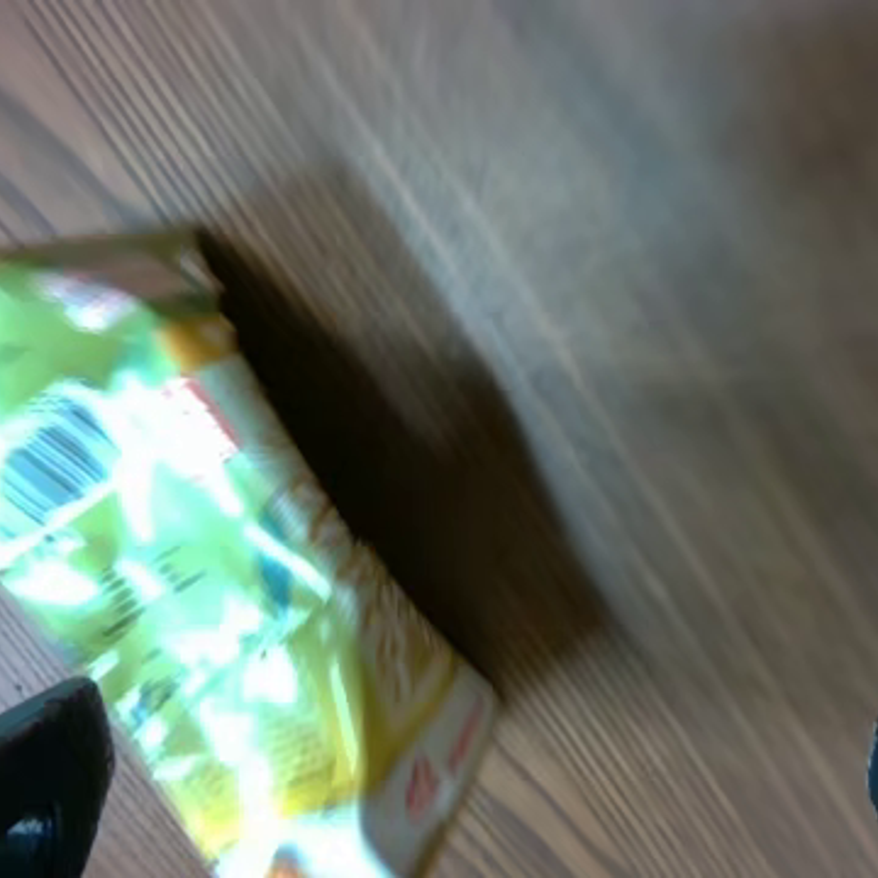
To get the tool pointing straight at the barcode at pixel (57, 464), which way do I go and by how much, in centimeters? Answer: 7.1 centimetres to the left, 1.3 centimetres up
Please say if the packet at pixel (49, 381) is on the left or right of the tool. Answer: left
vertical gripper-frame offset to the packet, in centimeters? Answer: 2.7 centimetres up
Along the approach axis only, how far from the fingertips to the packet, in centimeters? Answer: approximately 4.4 centimetres
